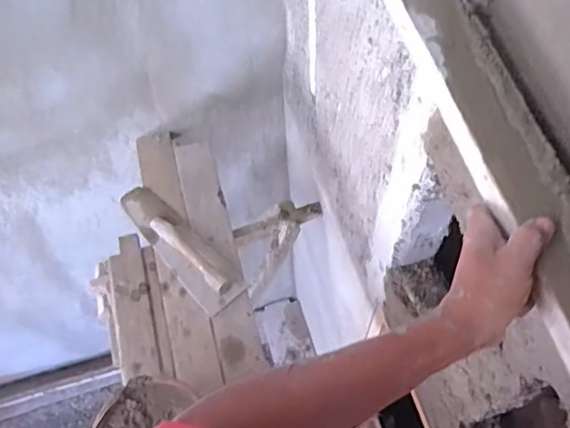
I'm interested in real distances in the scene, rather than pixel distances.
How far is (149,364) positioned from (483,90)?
1224mm

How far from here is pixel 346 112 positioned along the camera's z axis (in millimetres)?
1221

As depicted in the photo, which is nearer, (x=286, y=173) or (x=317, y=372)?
(x=317, y=372)

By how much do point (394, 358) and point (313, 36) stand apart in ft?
3.536

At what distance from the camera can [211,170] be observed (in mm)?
1793

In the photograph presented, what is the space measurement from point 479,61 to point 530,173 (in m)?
0.115

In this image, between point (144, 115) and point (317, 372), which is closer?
point (317, 372)

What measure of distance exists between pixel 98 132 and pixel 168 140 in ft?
0.751

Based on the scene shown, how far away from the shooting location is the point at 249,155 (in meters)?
2.151

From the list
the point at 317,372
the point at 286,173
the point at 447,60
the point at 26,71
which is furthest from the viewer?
the point at 286,173

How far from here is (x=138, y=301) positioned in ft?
5.076

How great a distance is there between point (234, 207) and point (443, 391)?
4.840 feet

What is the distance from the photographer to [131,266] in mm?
1622

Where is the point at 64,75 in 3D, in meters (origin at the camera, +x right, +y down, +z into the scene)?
(-0.634, -0.399, 1.581)

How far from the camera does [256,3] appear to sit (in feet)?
5.069

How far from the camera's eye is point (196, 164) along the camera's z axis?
1797mm

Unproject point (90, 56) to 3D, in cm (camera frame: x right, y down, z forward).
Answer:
(-55.1, -44.7, 155.8)

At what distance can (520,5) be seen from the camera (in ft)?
1.589

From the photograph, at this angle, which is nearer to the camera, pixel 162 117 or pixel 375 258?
pixel 375 258

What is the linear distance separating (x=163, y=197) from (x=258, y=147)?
51.5cm

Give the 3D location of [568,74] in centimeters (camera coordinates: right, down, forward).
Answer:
(22.9, -11.3, 44.5)

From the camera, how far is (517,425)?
38.58 inches

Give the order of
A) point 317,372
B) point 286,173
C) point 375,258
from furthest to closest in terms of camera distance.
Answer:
1. point 286,173
2. point 375,258
3. point 317,372
